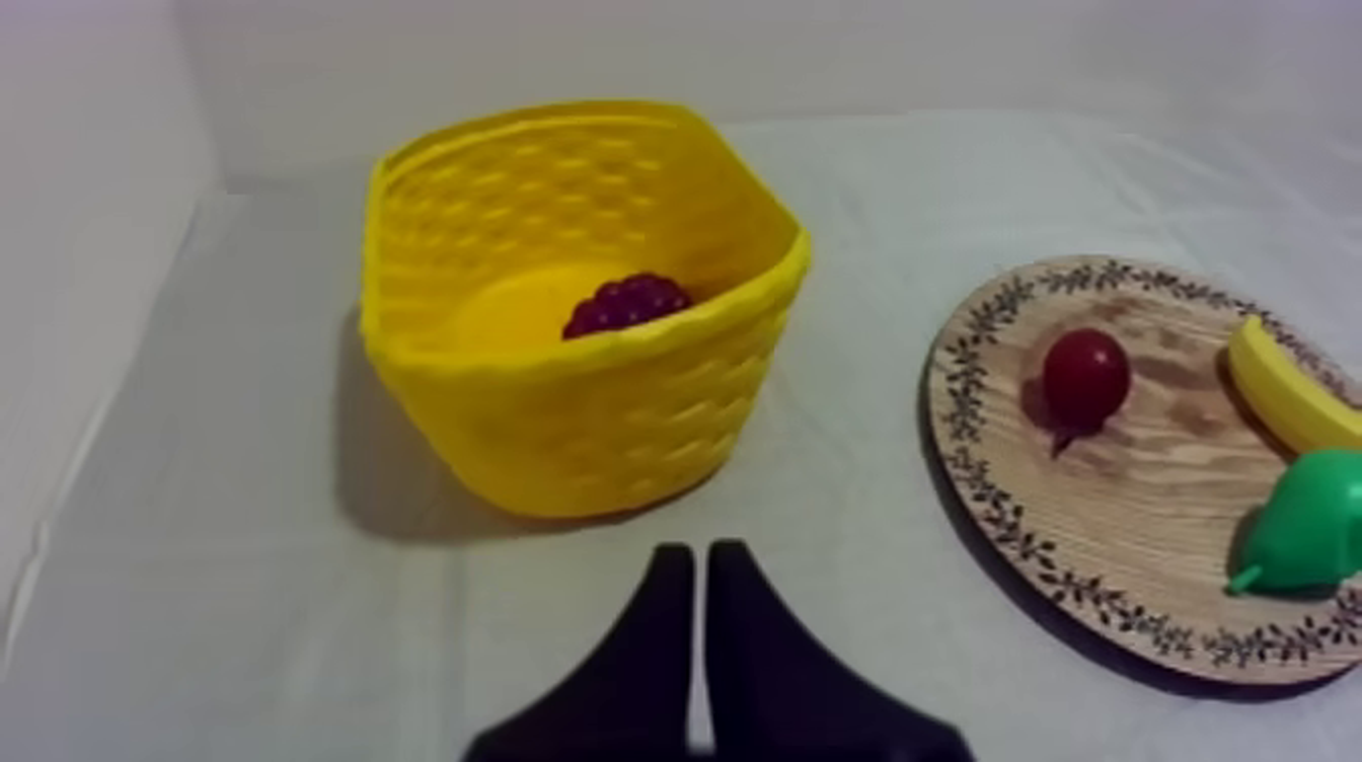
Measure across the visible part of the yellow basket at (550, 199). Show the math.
Real span ≈ 17.3 cm
Edge pixels: (361, 309), (787, 309)
Span in the image = 787 − 361 = 426 px
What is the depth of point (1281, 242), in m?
0.527
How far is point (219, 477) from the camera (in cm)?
38.4
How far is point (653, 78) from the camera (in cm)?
64.6
